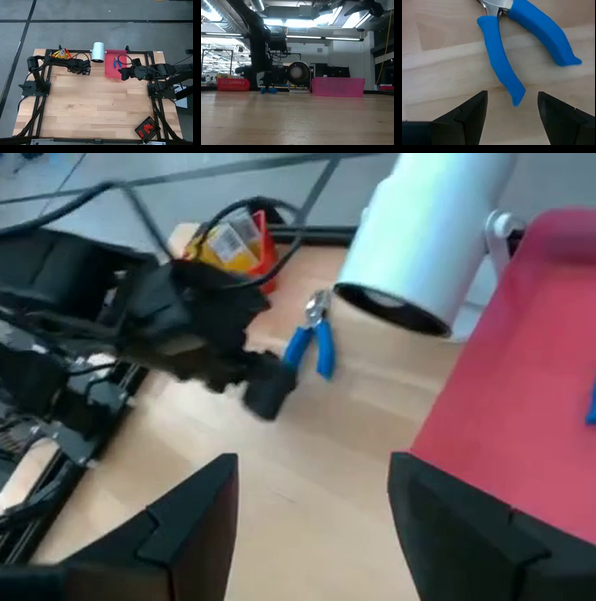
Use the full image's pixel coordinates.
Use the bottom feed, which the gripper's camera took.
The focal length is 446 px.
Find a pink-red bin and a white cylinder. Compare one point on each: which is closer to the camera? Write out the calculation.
Pink-red bin: pixel (553, 399), depth ≈ 36.2 cm
White cylinder: pixel (422, 228), depth ≈ 32.7 cm
Depths: 32.7 < 36.2
Closer: white cylinder
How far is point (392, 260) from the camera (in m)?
0.33
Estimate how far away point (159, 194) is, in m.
3.11
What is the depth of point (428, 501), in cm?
8.4
